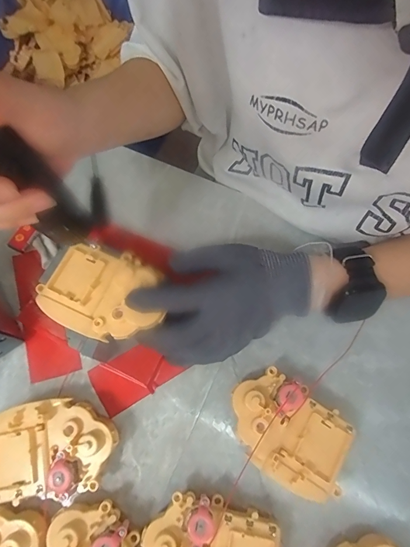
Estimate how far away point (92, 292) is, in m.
0.282
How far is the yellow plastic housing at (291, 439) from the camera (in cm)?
28.9
